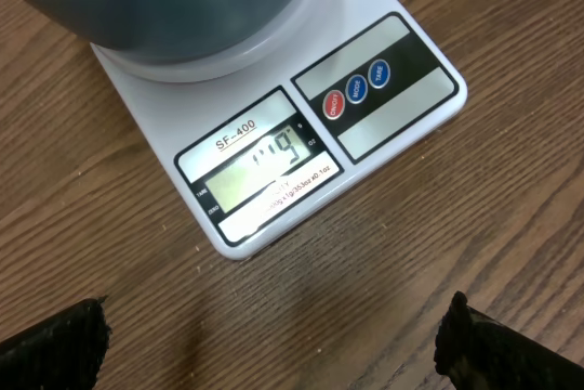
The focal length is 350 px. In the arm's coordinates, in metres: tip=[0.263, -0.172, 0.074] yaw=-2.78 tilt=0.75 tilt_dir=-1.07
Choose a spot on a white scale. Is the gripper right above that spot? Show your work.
White scale: pixel (269, 134)
Spot straight below the gripper: (298, 310)
Gap right in the picture ~ -0.012 m
Gap up in the picture ~ 0.085 m
Picture right, in the arm's axes = (cos(yaw), sin(yaw)) = (cos(-2.78), sin(-2.78)) = (-0.935, -0.354)
Picture up, in the arm's axes = (-sin(yaw), cos(yaw)) = (0.354, -0.935)
Move = gap right * picture right + gap up * picture up = -0.012 * (-0.935, -0.354) + 0.085 * (0.354, -0.935) = (0.041, -0.075) m
New position = tip + move = (0.263, -0.172) + (0.041, -0.075) = (0.304, -0.247) m
Distance to move = sqrt(0.041**2 + (-0.075)**2) = 0.085 m
Lined up (within 0.02 m)? 0.085 >= 0.02, so no
